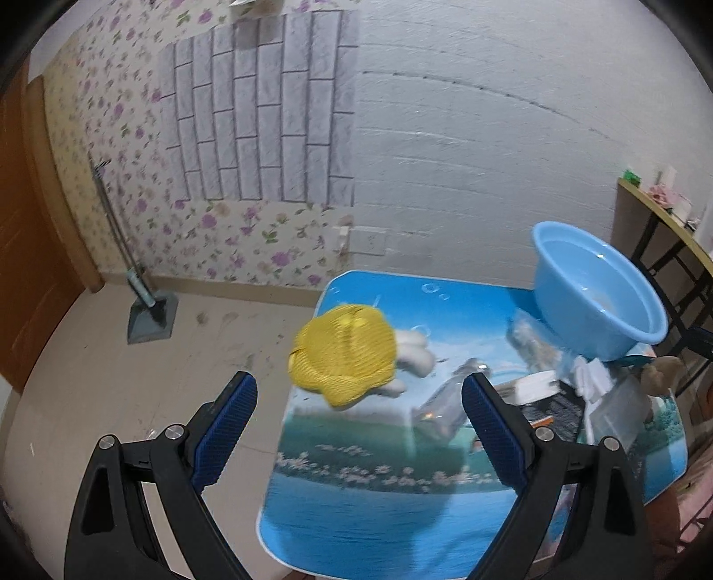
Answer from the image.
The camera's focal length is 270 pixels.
Which one is farther, camera-wise: the surface at [425, 212] or the surface at [429, 114]? Answer: The surface at [425, 212]
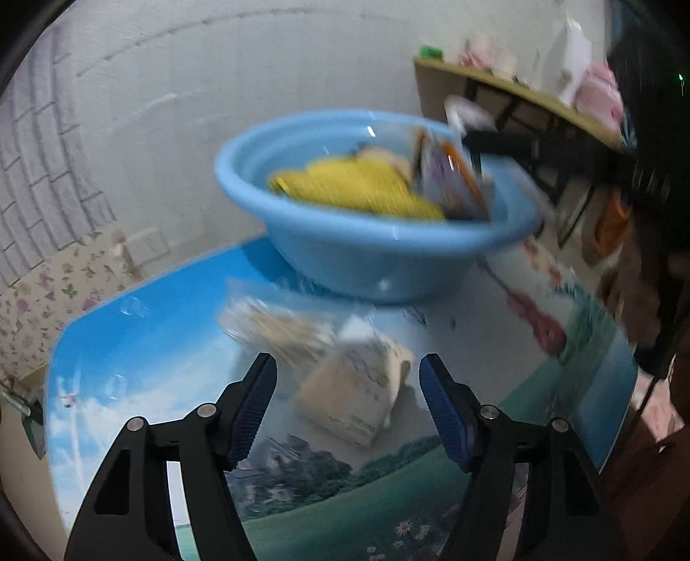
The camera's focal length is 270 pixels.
Which one is farther, camera-wise: the surface at [417, 199] or the surface at [366, 357]? Answer: The surface at [366, 357]
